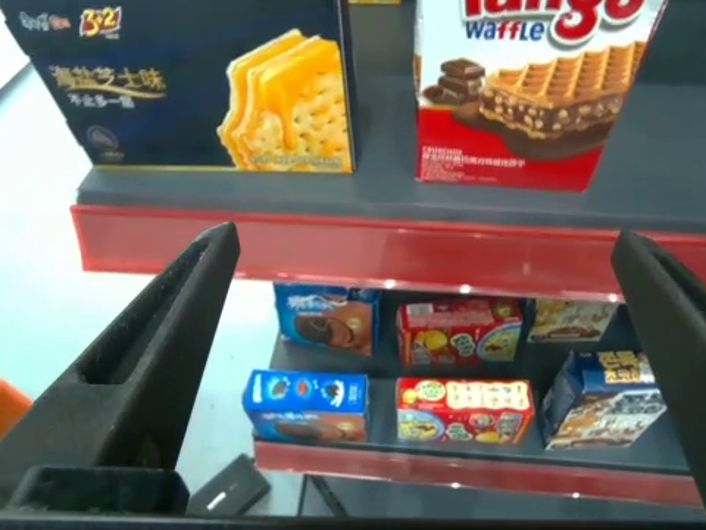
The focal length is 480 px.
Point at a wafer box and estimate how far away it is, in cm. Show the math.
Pixel: (205, 83)
Edge pixels: (47, 86), (352, 86)
Size in pixels = 352 - 47 = 305 px
Physical size ≈ 16.2 cm
Distance from the camera = focal length · physical size / size in pixels = 480 · 16.2 / 305 = 25.5 cm
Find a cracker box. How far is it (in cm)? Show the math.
Pixel: (450, 410)
Edge pixels: (397, 409), (532, 412)
Size in pixels = √((532 - 397)² + (412 - 409)²) = 135 px
Physical size ≈ 14.8 cm
Distance from the camera = focal length · physical size / size in pixels = 480 · 14.8 / 135 = 52.6 cm
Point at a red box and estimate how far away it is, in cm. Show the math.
Pixel: (456, 331)
Edge pixels: (399, 332), (519, 328)
Size in pixels = √((519 - 399)² + (332 - 328)²) = 120 px
Physical size ≈ 15.2 cm
Distance from the camera = focal length · physical size / size in pixels = 480 · 15.2 / 120 = 60.8 cm
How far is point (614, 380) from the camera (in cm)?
47.1
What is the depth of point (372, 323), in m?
0.628
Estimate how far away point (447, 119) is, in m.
0.242
